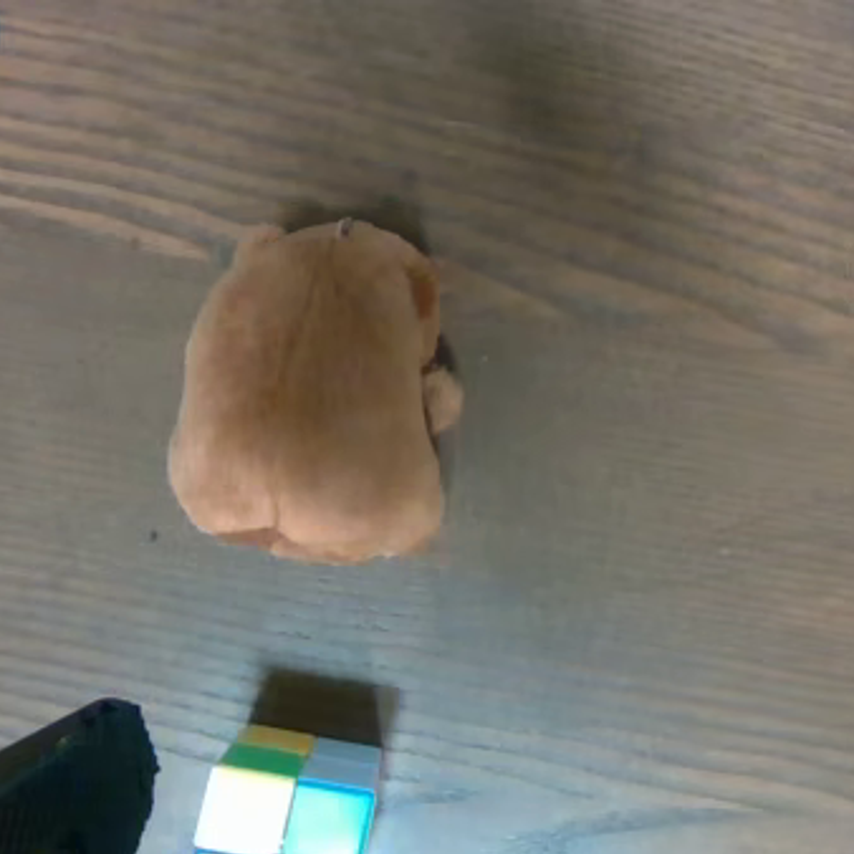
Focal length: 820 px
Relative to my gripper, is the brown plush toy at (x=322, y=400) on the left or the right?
left

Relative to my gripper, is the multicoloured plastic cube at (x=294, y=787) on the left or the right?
left

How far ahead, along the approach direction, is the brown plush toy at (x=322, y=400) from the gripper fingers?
approximately 140 millimeters

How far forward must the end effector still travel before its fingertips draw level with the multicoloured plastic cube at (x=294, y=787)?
approximately 112 millimeters

